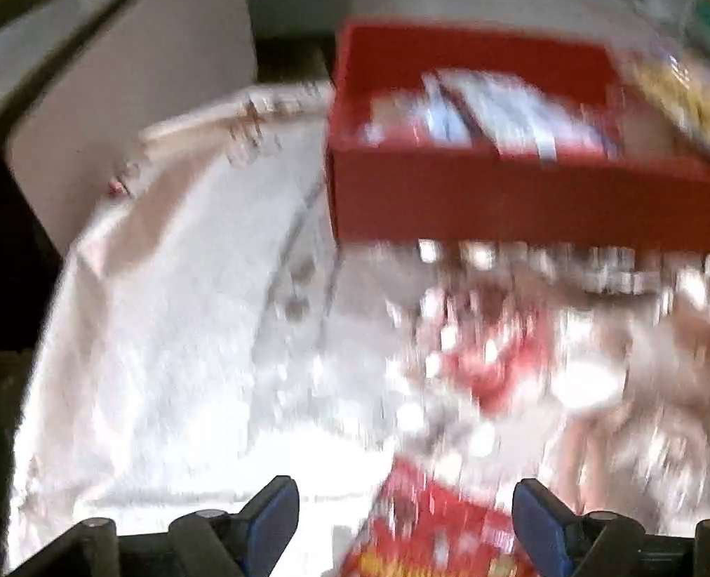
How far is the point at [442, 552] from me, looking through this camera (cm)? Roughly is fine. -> about 17 cm
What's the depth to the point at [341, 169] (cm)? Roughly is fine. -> about 26 cm
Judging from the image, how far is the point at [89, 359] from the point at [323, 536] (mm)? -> about 152 mm
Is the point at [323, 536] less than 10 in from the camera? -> yes
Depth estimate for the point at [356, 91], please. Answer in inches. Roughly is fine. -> about 14 in
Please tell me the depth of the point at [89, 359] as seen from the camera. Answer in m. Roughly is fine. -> about 0.25 m
